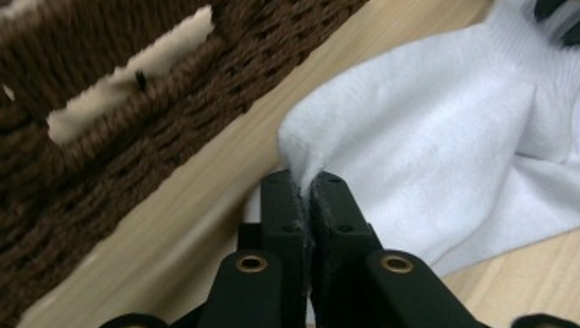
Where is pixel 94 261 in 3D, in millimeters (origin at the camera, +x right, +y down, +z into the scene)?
(-93, 46, 173)

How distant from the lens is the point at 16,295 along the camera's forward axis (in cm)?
14.7

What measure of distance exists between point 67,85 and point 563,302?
21.7 cm

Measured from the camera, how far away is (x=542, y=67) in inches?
9.22

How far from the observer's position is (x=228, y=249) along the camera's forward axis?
18.1 cm

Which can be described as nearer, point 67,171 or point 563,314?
point 67,171

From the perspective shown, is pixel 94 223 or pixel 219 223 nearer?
pixel 94 223

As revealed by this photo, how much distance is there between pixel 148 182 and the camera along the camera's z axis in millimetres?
184

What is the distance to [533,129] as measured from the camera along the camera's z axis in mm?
205

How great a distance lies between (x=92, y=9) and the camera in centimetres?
10.4

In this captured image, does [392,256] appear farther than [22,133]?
No

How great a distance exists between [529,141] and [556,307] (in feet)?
0.268

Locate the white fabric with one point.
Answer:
(457, 143)

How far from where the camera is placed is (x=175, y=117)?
0.177 meters

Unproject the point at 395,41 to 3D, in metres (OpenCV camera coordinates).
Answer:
(0.070, -0.081, 0.262)

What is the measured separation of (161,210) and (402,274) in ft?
0.481

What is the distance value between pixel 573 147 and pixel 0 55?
0.853 ft

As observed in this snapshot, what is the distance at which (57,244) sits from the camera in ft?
0.500
